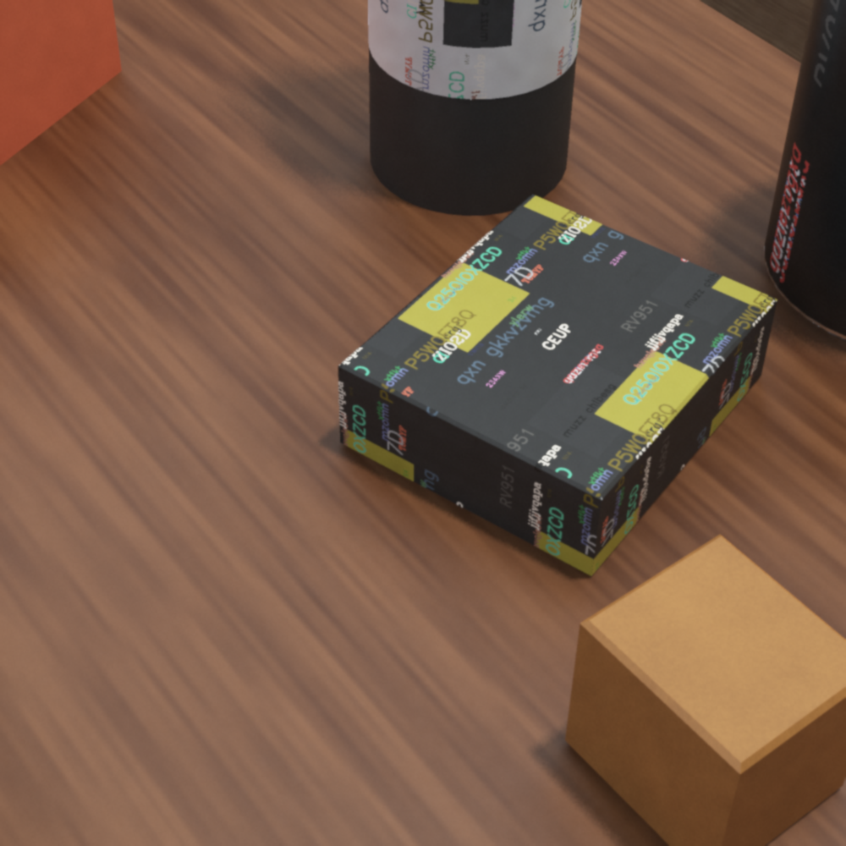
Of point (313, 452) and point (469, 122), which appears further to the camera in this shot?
point (469, 122)

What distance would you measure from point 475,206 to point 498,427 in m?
0.118

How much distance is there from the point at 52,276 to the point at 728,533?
199mm

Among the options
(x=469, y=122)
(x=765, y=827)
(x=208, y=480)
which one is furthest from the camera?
(x=469, y=122)

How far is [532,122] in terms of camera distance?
46.5 centimetres

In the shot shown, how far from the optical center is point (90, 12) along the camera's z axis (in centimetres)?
50.9

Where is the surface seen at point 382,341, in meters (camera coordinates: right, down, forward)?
(-0.010, -0.020, 0.401)

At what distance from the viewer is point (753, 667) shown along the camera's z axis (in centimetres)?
31.5

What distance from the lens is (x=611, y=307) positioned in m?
0.412

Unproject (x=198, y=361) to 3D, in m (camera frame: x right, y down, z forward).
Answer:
(-0.059, -0.016, 0.436)

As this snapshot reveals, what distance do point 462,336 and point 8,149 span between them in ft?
0.573

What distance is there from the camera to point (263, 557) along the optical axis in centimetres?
38.8

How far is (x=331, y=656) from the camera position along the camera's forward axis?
0.367 m

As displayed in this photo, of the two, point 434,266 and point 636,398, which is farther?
point 434,266

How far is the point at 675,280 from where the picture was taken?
41.9 cm

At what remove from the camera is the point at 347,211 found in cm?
48.3

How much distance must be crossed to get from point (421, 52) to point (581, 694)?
194mm

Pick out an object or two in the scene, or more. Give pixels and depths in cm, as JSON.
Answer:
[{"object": "block", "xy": [711, 701], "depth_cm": 30.9}]
